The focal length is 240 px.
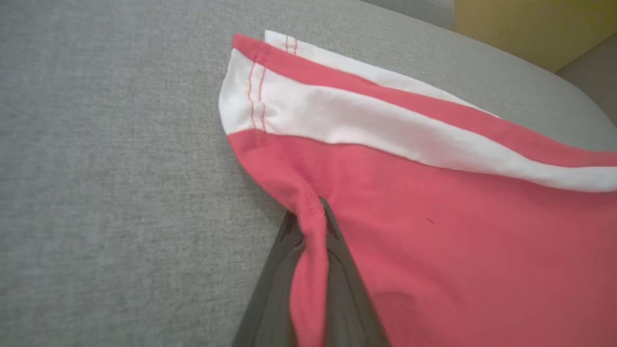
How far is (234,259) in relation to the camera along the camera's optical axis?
3.47 inches

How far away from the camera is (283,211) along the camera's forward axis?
0.330 feet

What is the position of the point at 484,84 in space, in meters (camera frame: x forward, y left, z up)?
(0.216, -0.166, 0.094)

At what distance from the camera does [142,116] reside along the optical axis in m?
0.098

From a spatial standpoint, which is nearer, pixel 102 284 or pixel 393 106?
pixel 102 284

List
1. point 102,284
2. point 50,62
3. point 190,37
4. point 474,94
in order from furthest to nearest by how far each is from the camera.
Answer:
point 474,94 > point 190,37 > point 50,62 > point 102,284

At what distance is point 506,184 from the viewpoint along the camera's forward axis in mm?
133

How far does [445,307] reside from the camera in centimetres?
9.3

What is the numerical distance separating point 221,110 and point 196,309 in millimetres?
80

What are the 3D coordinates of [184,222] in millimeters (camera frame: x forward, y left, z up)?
(87, 46, -15)

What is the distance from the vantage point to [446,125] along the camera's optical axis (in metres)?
0.119

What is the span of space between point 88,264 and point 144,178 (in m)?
0.033

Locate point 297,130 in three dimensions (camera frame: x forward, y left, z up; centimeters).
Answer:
(10.8, 0.5, 2.4)

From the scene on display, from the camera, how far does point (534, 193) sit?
135 mm

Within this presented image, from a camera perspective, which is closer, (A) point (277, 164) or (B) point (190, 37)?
(A) point (277, 164)

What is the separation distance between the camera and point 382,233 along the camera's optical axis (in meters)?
0.099

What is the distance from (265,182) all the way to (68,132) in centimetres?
7.8

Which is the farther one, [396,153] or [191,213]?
[396,153]

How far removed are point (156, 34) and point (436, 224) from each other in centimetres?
17.0

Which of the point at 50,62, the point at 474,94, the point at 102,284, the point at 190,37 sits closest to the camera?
the point at 102,284

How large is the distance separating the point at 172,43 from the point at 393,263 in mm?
151

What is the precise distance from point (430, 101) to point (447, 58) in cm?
11.7

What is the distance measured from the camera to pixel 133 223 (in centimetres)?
8.1
